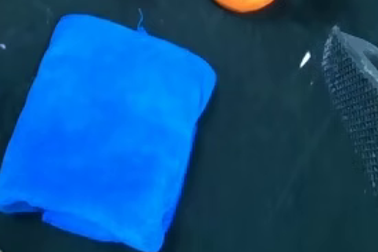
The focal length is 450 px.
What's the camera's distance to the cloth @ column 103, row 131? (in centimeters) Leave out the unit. 28.8
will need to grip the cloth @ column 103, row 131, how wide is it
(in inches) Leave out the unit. 4.6
